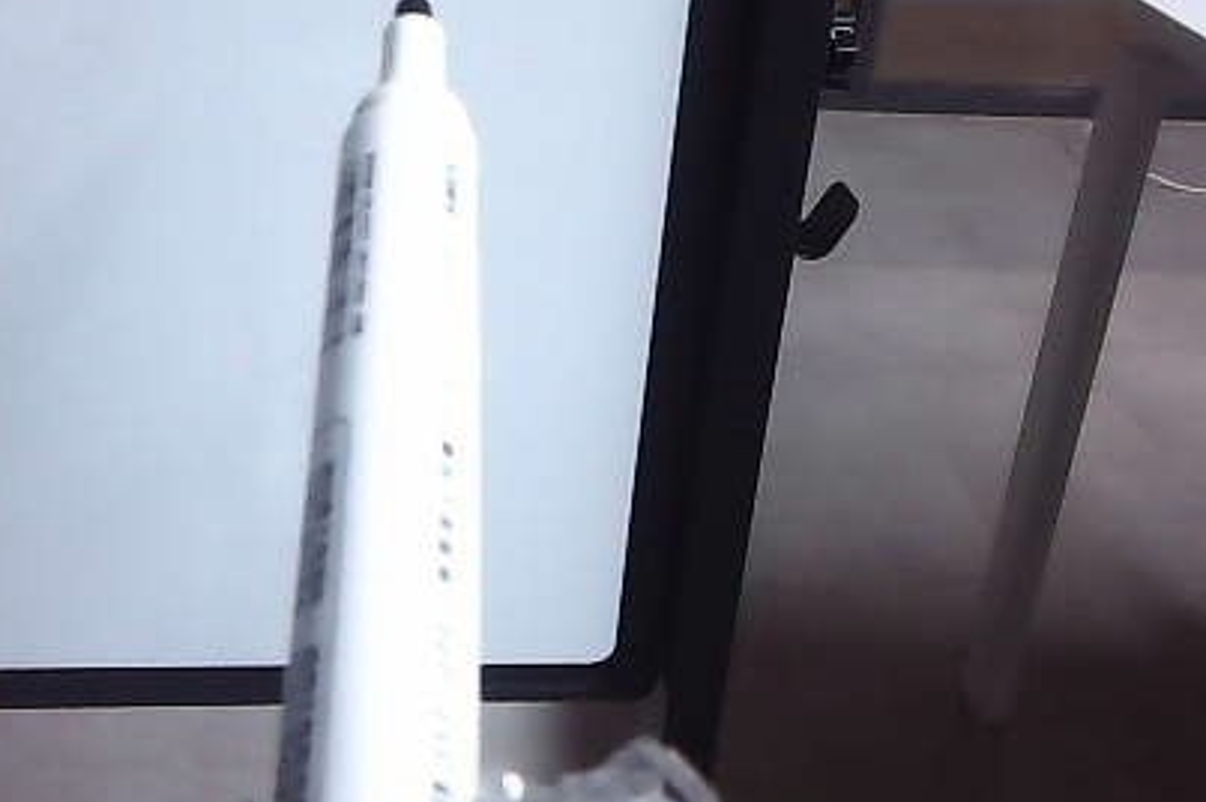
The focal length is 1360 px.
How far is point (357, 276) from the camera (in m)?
0.123
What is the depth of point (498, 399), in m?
0.427
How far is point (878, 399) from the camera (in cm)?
206.1
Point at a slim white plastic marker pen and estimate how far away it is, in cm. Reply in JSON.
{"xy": [381, 680], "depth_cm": 9.7}
